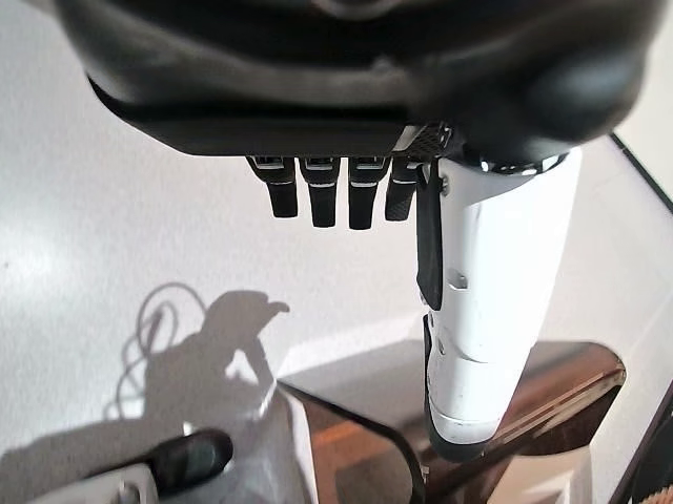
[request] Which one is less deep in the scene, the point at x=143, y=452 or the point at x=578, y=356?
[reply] the point at x=578, y=356
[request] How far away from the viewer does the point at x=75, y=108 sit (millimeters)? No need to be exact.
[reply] approximately 597 mm
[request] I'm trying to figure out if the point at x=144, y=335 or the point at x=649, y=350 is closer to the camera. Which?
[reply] the point at x=144, y=335
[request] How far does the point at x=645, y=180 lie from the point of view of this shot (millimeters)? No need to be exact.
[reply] approximately 1323 mm
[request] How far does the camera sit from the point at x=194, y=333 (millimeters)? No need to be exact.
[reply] approximately 518 mm
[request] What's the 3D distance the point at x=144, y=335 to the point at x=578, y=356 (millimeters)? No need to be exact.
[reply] approximately 543 mm
